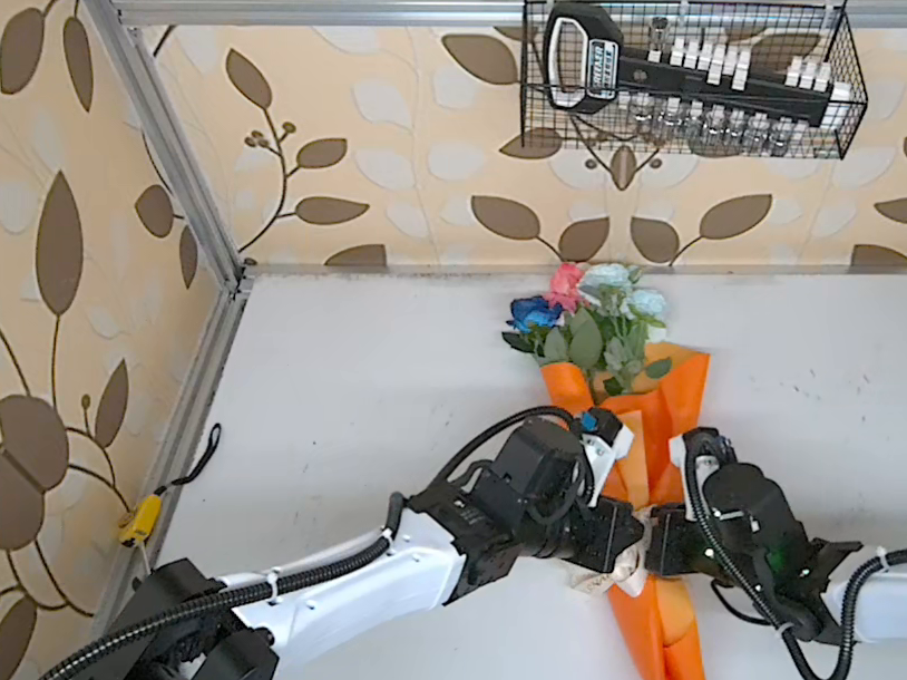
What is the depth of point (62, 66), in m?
0.894
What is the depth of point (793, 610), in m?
0.680
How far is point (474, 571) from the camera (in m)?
0.623
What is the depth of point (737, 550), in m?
0.726
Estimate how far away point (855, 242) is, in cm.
122.9
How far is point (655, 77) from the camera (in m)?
0.864
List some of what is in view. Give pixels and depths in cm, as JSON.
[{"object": "yellow tape measure", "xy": [144, 521], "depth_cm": 99.1}, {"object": "black socket wrench set", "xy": [693, 81], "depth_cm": 85.7}]
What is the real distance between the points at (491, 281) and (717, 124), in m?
0.455
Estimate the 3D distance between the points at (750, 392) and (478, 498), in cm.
53.3
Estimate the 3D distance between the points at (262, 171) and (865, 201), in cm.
84.9
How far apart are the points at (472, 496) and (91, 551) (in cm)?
55.8
